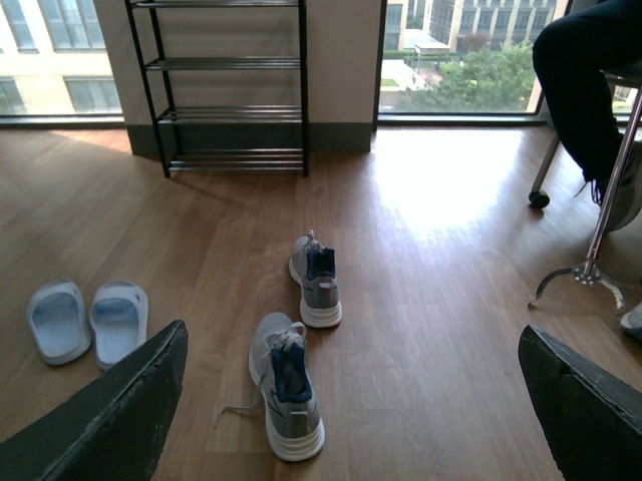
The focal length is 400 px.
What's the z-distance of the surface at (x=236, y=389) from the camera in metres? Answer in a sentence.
The camera is 0.701 m from the surface at (x=236, y=389).
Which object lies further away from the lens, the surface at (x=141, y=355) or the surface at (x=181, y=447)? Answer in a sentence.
That's the surface at (x=181, y=447).
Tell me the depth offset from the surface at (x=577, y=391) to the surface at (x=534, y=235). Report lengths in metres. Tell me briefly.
Estimated 1.050 m.
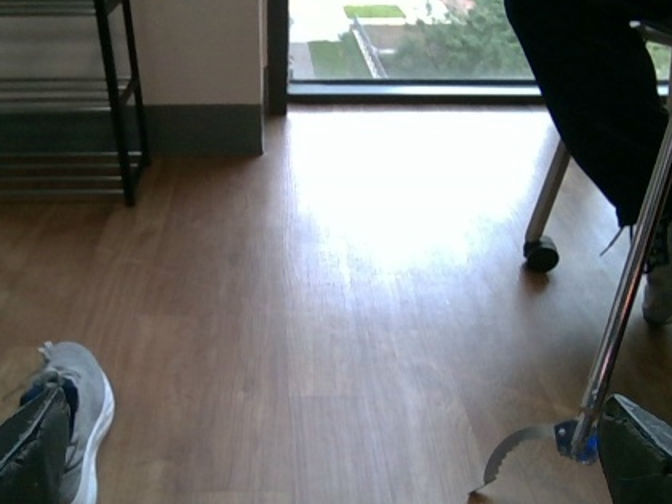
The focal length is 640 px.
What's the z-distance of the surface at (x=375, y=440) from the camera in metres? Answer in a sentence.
The camera is 0.754 m from the surface at (x=375, y=440).
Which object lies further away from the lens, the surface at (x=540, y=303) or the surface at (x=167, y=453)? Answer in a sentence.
That's the surface at (x=540, y=303).
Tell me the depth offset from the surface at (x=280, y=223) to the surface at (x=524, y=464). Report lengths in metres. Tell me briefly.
Estimated -0.435 m.
